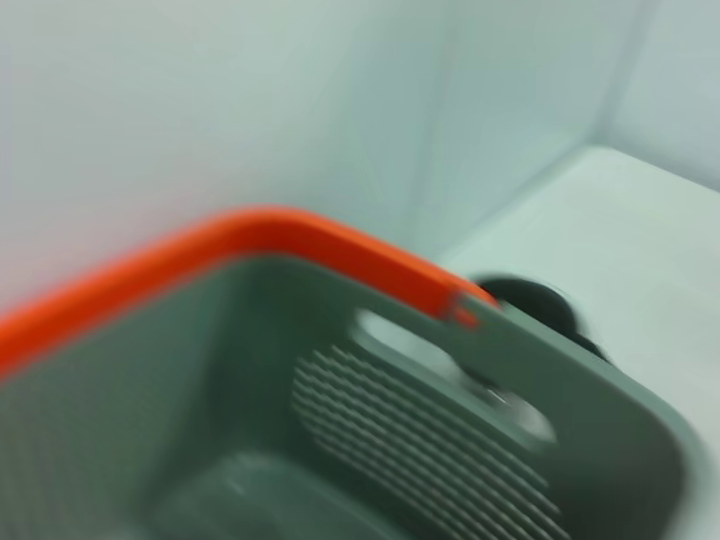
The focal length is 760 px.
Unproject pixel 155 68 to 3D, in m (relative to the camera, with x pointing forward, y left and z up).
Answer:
(0.324, 0.087, 0.086)

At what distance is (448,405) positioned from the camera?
383 millimetres

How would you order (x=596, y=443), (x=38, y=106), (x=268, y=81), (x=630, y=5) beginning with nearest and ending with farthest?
(x=38, y=106), (x=596, y=443), (x=268, y=81), (x=630, y=5)

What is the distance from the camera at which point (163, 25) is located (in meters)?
0.32

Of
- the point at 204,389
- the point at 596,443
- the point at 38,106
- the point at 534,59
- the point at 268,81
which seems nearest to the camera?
the point at 38,106

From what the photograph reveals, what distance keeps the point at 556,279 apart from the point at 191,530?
1.234 ft

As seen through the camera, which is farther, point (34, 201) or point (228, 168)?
point (228, 168)

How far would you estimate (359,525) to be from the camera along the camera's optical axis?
457mm

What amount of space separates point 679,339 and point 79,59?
20.10 inches

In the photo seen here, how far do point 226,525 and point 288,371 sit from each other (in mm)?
99

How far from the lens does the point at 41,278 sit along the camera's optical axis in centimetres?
33.6

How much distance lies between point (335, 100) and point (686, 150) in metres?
0.52

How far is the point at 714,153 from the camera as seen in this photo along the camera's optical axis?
80.2 cm

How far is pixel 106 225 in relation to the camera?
349 millimetres

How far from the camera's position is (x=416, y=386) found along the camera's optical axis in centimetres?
39.1

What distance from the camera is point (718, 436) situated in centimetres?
55.0

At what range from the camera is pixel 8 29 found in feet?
0.87

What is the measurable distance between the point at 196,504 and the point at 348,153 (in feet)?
0.77

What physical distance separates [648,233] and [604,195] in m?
0.07

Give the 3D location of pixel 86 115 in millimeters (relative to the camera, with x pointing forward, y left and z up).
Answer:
(310, 111, 63)

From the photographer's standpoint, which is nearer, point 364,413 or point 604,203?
point 364,413

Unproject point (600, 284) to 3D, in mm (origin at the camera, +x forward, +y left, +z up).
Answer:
(668, -208, -12)

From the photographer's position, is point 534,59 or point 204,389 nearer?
point 204,389
